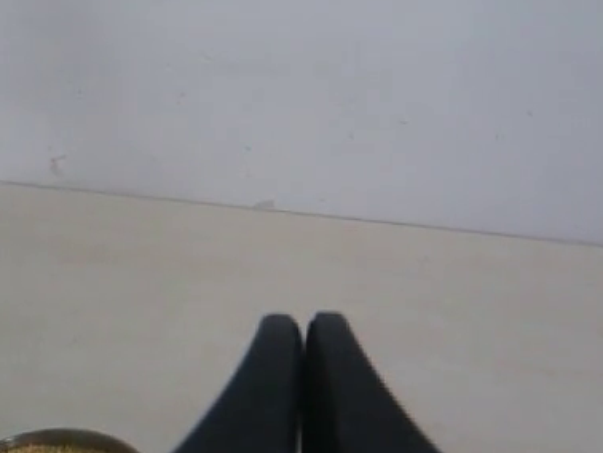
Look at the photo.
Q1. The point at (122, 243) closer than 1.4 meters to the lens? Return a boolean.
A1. true

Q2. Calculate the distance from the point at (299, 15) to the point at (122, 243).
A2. ~0.267 meters

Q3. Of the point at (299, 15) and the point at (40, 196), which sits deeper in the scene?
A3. the point at (40, 196)

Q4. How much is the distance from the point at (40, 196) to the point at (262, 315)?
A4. ~0.303 meters

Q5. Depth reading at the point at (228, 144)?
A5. ~0.727 meters

